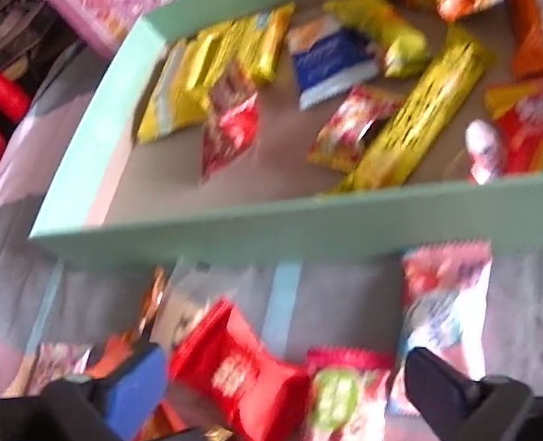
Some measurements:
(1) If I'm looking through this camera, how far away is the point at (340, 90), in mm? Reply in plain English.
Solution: Along the camera's viewing axis, the point at (340, 90) is 295 mm out.
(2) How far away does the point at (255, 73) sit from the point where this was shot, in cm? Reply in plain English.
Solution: The range from the camera to the point at (255, 73) is 33.6 cm.
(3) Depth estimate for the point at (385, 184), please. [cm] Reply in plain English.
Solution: From the lens, the point at (385, 184) is about 23.6 cm away.
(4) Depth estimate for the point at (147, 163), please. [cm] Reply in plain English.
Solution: The point at (147, 163) sits 37.5 cm from the camera.
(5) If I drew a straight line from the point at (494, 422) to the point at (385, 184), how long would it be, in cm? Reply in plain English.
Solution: The distance separating the point at (494, 422) and the point at (385, 184) is roughly 17.5 cm.
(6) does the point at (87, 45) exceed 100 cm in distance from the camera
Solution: No.
